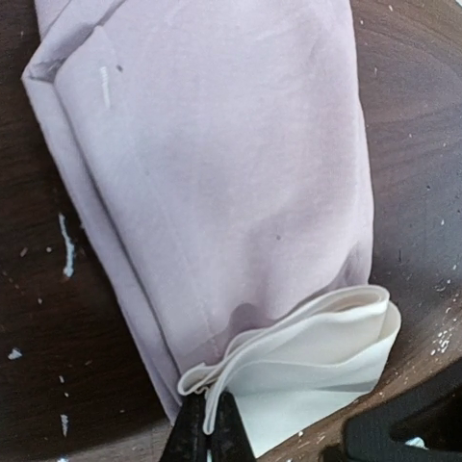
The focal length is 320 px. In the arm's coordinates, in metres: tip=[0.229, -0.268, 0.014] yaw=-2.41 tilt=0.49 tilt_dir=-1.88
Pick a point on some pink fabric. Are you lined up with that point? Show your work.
Pink fabric: at (202, 124)
Where the gripper would land: (199, 392)
Offset right in the image ≈ -0.001 m
Offset up in the image ≈ 0.083 m
Image right, in the arm's axes = (cos(yaw), sin(yaw)) = (cos(-2.41), sin(-2.41)) = (-0.744, -0.668)
Image up, in the arm's axes = (-sin(yaw), cos(yaw)) = (0.668, -0.744)
Move = offset right · image right + offset up · image up = -0.001 · (-0.744, -0.668) + 0.083 · (0.668, -0.744) = (0.056, -0.061) m
Goal = tip + move = (0.229, -0.268) + (0.056, -0.061) = (0.285, -0.329) m
Length of the move = √(0.056² + (-0.061)²) = 0.083 m
Lined up (within 0.02 m)? 0.083 ≥ 0.02, so no
